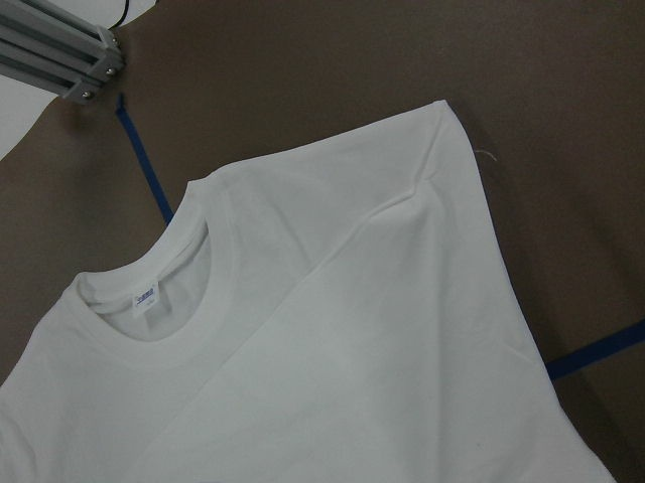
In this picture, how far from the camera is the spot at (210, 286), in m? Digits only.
0.373
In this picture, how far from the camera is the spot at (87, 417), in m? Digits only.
0.423
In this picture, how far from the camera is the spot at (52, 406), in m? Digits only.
0.441
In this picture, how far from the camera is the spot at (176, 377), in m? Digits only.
0.383
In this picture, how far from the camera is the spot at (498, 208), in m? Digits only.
0.289
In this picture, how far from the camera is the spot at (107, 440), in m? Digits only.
0.412
